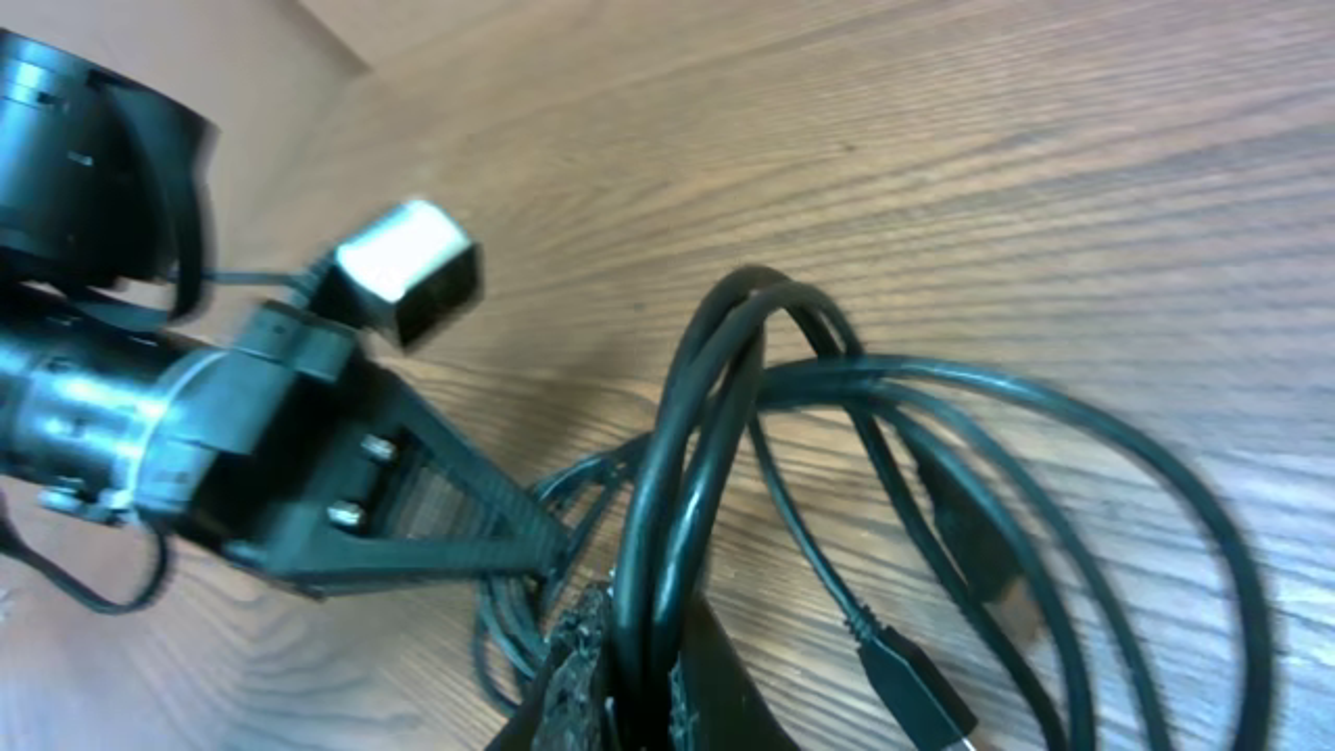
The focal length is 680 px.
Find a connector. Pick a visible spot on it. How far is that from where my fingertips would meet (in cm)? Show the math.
Where the fingertips would meet: at (660, 621), depth ≈ 9.5 cm
Connector: at (933, 716), depth ≈ 15.4 cm
Forward = object depth − fingertip depth = 15.4 − 9.5 = 5.9 cm
Right of the fingertips ≈ 6.2 cm
Down from the fingertips ≈ 4.4 cm
Straight-line distance = √(forward² + right² + down²) = √(5.9² + 6.2² + 4.4²) = 9.6 cm
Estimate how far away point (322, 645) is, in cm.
35.0
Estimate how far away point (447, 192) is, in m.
0.526
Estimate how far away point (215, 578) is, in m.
0.447
